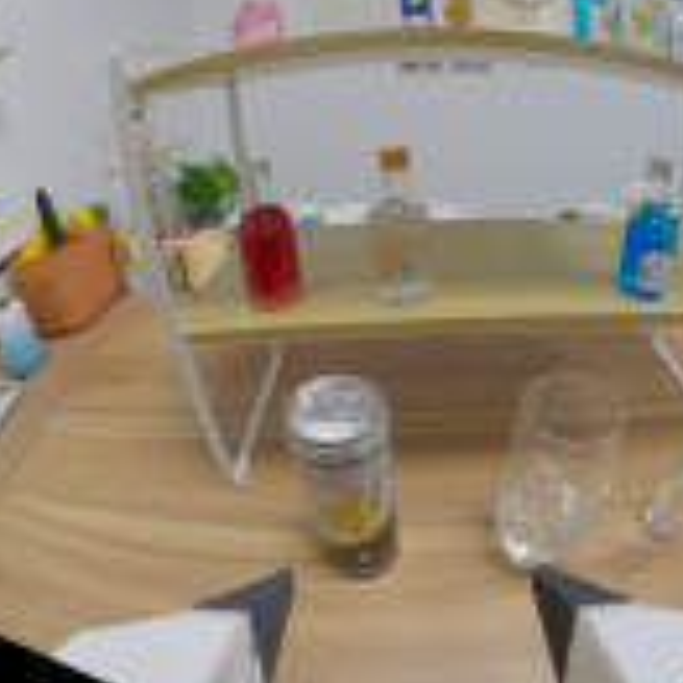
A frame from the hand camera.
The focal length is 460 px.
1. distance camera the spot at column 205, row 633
about 8.2 cm
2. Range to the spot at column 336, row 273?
about 34.8 cm
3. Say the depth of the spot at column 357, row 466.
about 22.6 cm
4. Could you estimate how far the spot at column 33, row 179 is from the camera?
about 92.2 cm
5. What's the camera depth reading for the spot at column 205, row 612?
about 9.3 cm
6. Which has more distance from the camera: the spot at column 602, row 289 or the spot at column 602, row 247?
the spot at column 602, row 247
